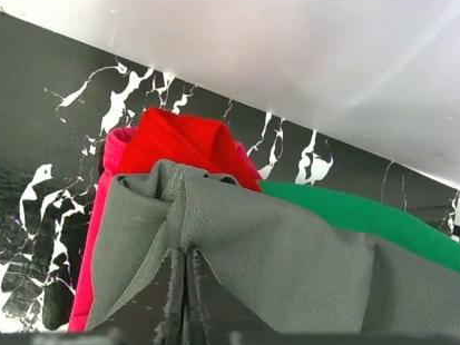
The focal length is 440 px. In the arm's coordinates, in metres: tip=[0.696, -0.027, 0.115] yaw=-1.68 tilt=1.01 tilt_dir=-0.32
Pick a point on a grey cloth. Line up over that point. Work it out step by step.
Grey cloth: at (310, 275)
Spot straight below the gripper: (131, 255)
Gap right in the picture: about 0.045 m
Gap up in the picture: about -0.007 m
Picture right, in the arm's axes = (cos(yaw), sin(yaw)) = (cos(-1.68), sin(-1.68)) = (-0.109, -0.994)
Picture up, in the arm's axes = (-sin(yaw), cos(yaw)) = (0.994, -0.109)
Move = gap right * picture right + gap up * picture up = 0.045 * (-0.109, -0.994) + (-0.007) * (0.994, -0.109) = (-0.012, -0.044) m
Goal = tip + move = (0.696, -0.027) + (-0.012, -0.044) = (0.684, -0.071) m
Length of the move = sqrt((-0.012)^2 + (-0.044)^2) = 0.046 m
Lined up to begin with (within 0.02 m)? 0.046 >= 0.02, so no
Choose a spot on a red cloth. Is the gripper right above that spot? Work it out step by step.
Red cloth: at (191, 140)
Spot straight below the gripper: (131, 255)
Gap right in the picture: about 0.015 m
Gap up in the picture: about 0.052 m
Picture right, in the arm's axes = (cos(yaw), sin(yaw)) = (cos(-1.68), sin(-1.68)) = (-0.109, -0.994)
Picture up, in the arm's axes = (-sin(yaw), cos(yaw)) = (0.994, -0.109)
Move = gap right * picture right + gap up * picture up = 0.015 * (-0.109, -0.994) + 0.052 * (0.994, -0.109) = (0.050, -0.021) m
Goal = tip + move = (0.696, -0.027) + (0.050, -0.021) = (0.746, -0.048) m
Length of the move = sqrt(0.050^2 + (-0.021)^2) = 0.054 m
Lined up (within 0.02 m)? 0.054 >= 0.02, so no
